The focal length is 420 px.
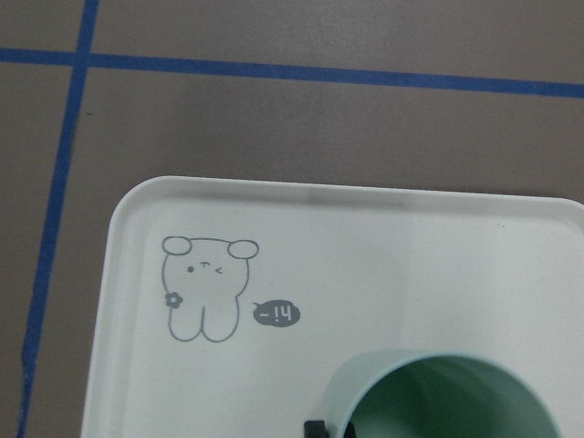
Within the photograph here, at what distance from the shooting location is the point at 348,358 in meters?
0.26

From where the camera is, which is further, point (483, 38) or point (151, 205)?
point (483, 38)

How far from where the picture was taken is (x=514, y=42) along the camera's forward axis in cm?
29.2

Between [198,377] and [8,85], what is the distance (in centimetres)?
23.0

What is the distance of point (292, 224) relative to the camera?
0.27 m

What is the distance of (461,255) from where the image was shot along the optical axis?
0.876 feet

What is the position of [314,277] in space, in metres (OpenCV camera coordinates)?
(0.014, 0.038, 0.263)

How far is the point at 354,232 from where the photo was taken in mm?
268

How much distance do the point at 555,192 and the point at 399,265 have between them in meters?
0.12

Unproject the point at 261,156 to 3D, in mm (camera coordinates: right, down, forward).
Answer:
(-20, -40, 277)

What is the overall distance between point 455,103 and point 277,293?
0.17 metres

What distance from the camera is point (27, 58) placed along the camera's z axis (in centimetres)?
28.4

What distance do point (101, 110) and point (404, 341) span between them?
0.25 meters

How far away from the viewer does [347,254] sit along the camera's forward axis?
266mm

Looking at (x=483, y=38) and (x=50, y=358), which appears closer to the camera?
(x=50, y=358)

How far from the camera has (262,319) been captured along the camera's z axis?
25.9cm

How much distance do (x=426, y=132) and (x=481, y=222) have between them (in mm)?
68

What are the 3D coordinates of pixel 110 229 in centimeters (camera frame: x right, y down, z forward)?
(-11.1, 0.7, 25.8)

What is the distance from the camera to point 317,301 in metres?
0.26

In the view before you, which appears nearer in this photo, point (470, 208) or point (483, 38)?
point (470, 208)

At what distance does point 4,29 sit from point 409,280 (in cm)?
32.0
